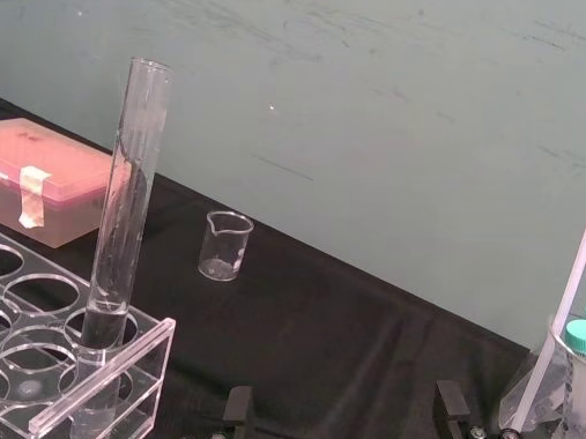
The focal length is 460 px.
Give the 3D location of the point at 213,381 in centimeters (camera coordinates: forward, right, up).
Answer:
(29.3, -5.1, -10.5)

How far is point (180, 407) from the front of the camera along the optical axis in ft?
0.880

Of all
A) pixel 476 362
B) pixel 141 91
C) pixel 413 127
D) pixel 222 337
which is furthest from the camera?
pixel 413 127

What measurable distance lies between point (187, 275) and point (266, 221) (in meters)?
0.457

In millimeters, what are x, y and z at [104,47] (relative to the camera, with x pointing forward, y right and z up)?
(859, -343, 313)

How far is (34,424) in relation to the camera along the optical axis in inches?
6.05

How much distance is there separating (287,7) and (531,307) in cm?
60.7

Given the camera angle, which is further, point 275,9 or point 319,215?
point 319,215

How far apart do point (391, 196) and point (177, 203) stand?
1.221 feet

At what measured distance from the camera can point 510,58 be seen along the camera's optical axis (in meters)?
0.616

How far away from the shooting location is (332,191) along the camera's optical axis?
2.534 ft

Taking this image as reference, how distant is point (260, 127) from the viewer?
2.583 feet

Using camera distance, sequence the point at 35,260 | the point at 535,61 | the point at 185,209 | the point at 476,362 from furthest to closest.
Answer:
the point at 535,61
the point at 185,209
the point at 476,362
the point at 35,260

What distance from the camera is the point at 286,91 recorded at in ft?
2.461

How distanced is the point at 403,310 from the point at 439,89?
0.376 metres

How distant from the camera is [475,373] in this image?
378mm

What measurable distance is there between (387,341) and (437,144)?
0.397 m

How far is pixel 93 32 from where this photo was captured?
0.858 meters

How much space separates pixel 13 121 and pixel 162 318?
9.20 inches

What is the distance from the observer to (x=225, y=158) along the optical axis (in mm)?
833

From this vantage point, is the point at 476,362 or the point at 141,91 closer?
the point at 141,91

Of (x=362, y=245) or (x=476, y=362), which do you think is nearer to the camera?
(x=476, y=362)

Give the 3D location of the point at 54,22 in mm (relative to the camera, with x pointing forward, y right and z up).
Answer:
(883, -443, 367)
